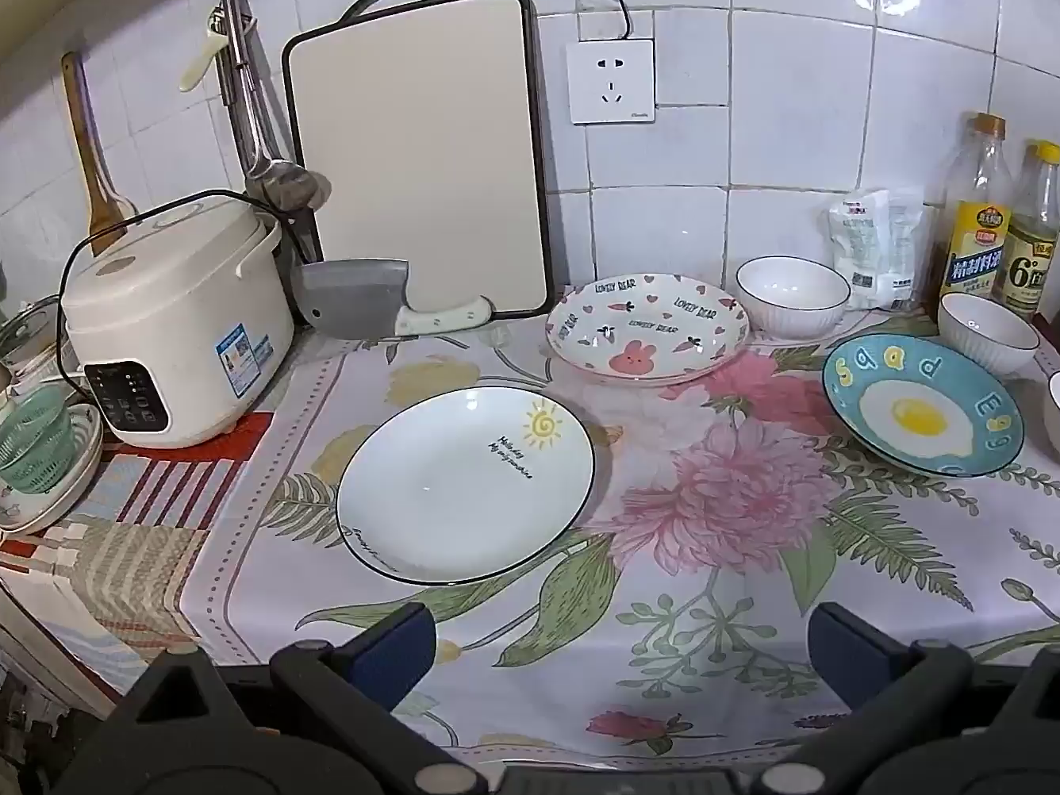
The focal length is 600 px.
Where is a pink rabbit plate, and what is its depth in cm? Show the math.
Pixel: (637, 329)
Endpoints: (547, 329), (748, 329)
Size in the image = 748 − 547 = 201 px
Actual size ≈ 19.9 cm
Distance = focal length × actual size / size in the image = 600 × 19.9 / 201 = 59.4 cm
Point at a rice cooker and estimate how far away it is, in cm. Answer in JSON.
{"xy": [178, 322], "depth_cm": 43.0}
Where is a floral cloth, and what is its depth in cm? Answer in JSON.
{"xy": [654, 633], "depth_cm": 37.2}
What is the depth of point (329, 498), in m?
0.469
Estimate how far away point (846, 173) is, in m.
0.563
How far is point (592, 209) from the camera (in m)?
0.618
